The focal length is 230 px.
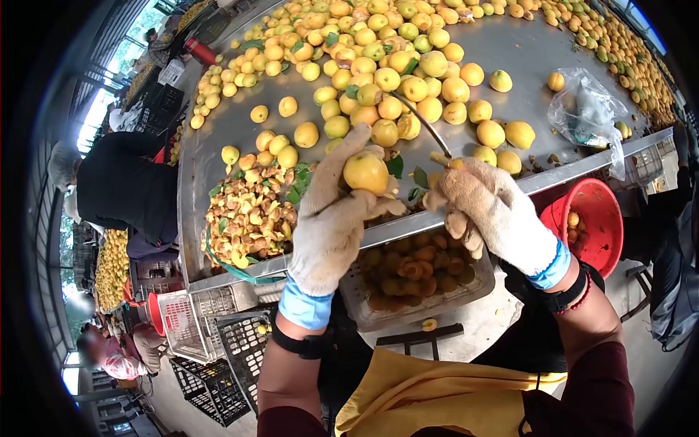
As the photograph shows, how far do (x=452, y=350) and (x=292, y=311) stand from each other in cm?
72.6

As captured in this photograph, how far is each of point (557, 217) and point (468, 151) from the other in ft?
1.250

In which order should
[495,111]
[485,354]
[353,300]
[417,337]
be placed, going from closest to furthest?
[495,111], [485,354], [353,300], [417,337]

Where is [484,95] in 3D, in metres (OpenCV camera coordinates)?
(0.239, -0.267, 0.369)

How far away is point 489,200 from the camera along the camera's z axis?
0.541ft

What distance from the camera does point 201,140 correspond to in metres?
0.580

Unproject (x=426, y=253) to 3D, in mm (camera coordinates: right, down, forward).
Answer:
(150, 79, 576)

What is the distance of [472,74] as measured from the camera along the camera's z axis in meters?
0.335

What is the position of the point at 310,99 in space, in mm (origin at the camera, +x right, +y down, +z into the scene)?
(-145, -303, 474)

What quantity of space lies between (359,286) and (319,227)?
17.82 inches

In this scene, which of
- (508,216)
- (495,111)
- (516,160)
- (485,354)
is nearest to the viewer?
(508,216)

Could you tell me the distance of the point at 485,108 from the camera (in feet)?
1.053

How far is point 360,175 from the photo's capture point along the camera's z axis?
0.211m

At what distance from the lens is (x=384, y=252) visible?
0.637 m

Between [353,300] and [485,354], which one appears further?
[353,300]

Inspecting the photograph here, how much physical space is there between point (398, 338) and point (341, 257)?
0.658m

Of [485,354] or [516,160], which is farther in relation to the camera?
[485,354]

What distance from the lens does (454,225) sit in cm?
21.1

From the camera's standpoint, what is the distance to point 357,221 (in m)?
0.212

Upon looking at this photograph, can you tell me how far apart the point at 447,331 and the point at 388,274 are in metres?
0.349

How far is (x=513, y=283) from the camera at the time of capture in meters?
0.233

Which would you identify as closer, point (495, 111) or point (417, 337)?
point (495, 111)

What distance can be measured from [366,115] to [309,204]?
0.770ft
